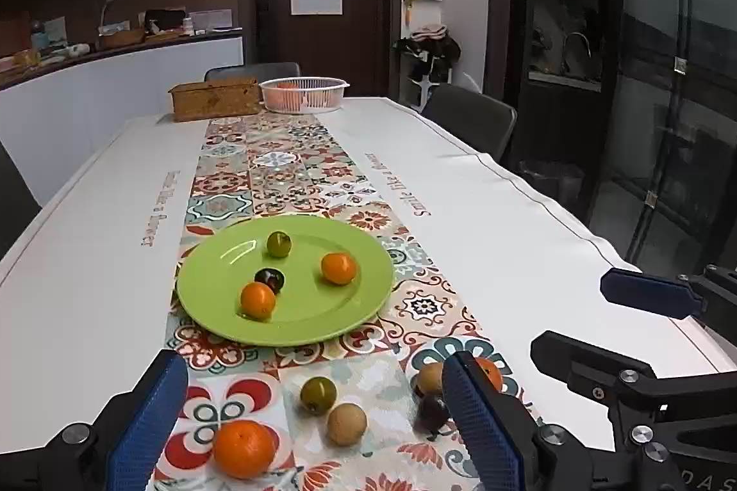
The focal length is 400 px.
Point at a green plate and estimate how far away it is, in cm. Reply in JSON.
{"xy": [313, 308], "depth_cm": 36.6}
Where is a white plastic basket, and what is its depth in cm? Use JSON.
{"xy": [288, 95], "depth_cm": 102.9}
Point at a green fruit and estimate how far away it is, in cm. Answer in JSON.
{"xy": [317, 392], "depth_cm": 26.2}
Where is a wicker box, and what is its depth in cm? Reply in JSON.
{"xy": [224, 98], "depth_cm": 104.4}
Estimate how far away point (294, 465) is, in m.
0.236
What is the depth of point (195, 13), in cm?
184.4
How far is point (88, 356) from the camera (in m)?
0.313
